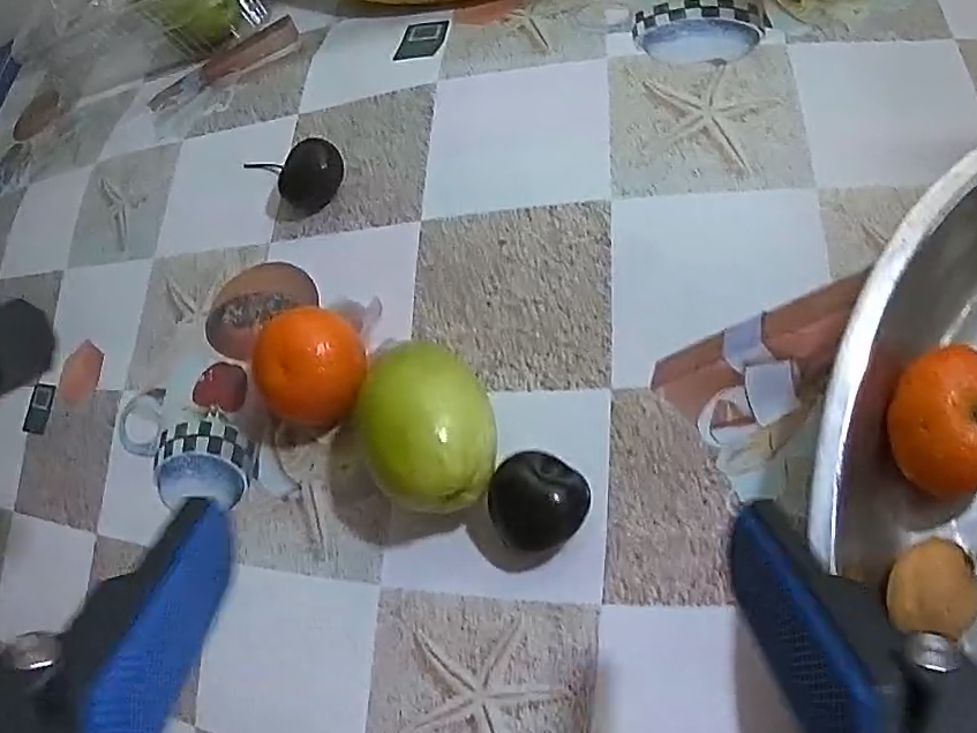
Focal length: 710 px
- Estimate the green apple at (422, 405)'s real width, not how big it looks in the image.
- 3.5 centimeters
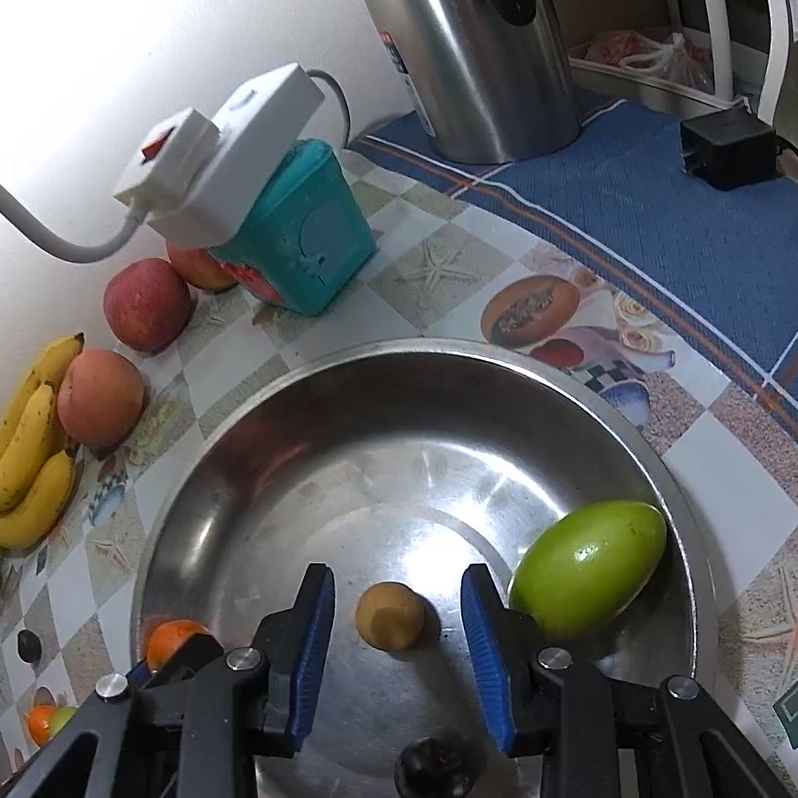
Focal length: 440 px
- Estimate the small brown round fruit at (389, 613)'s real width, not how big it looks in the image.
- 2.4 centimeters
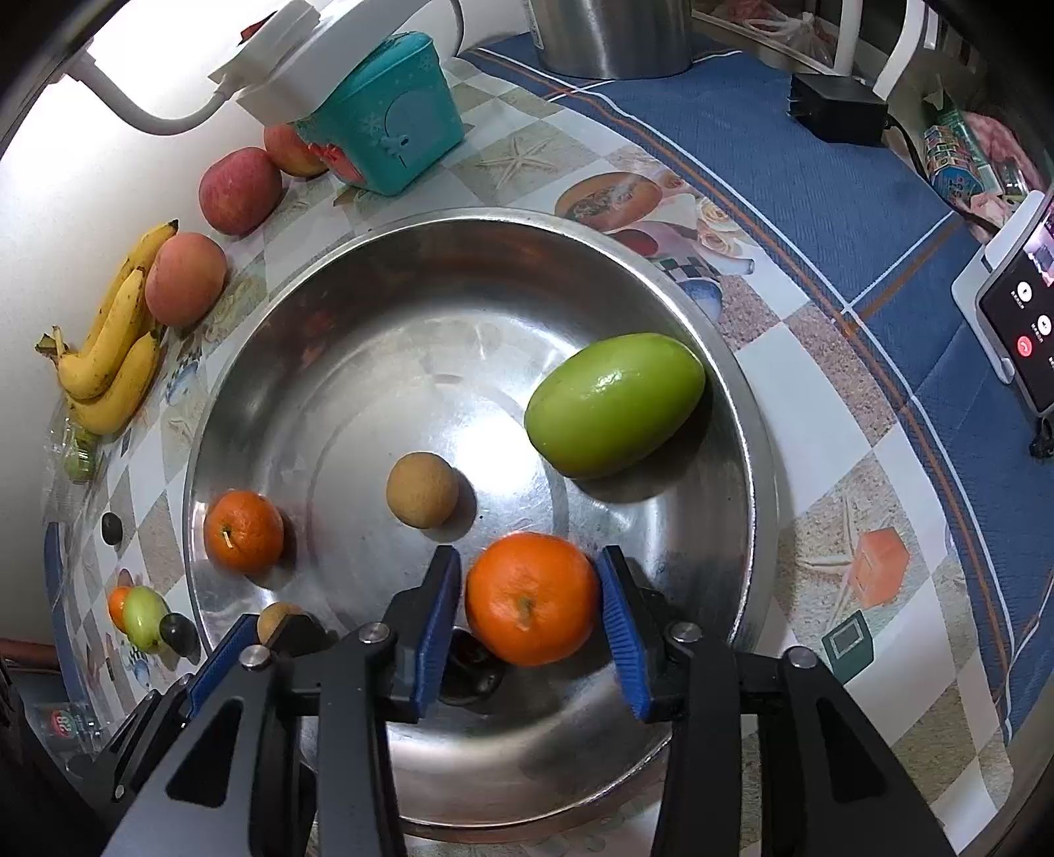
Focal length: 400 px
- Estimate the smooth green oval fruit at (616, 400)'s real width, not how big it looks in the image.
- 3.4 centimeters
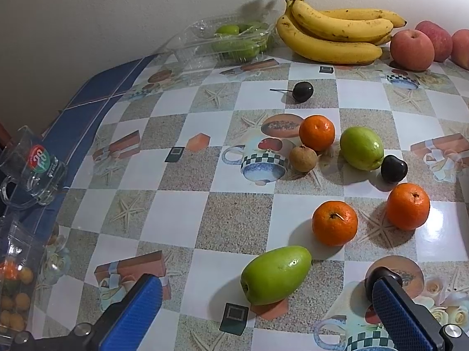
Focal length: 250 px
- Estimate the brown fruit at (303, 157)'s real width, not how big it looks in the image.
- 2.6 centimeters
